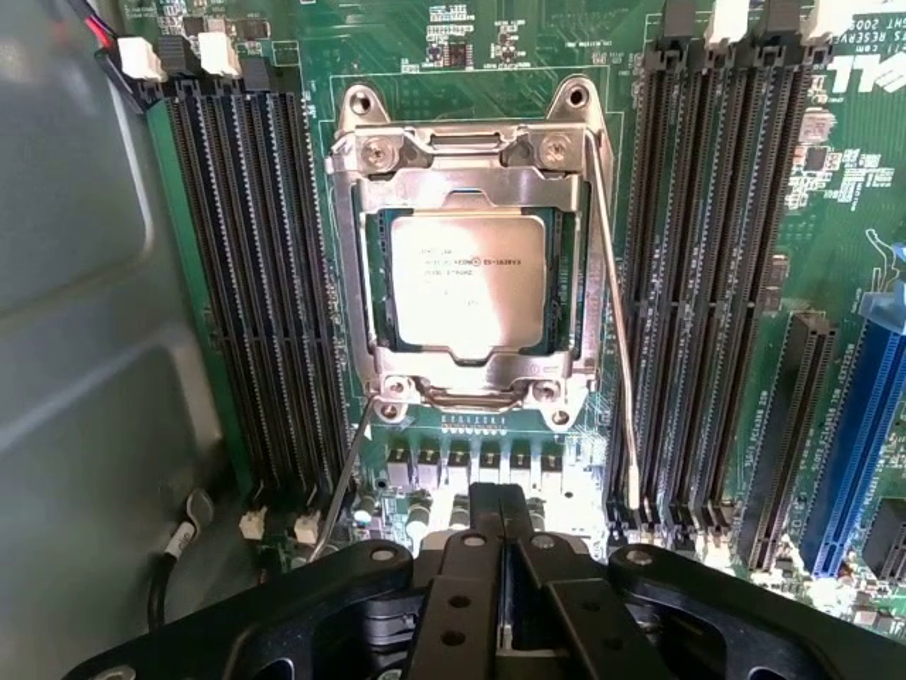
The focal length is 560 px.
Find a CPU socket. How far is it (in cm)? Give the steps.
Location: (470, 223)
Opposite edges: (468, 122), (479, 411)
Apparent size = √((479 - 468)² + (411 - 122)²) = 289 px
Physical size ≈ 8.5 cm
Distance from the camera = focal length × physical size / apparent size = 560 × 8.5 / 289 = 16.5 cm
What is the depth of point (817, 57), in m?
0.120
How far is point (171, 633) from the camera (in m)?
0.079
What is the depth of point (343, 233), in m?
0.162
